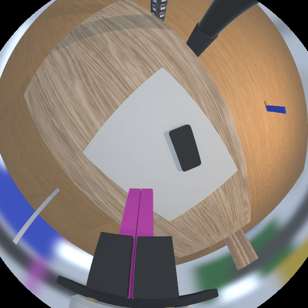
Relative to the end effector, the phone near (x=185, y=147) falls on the right.
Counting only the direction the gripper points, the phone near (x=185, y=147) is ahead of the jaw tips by 0.259 meters.
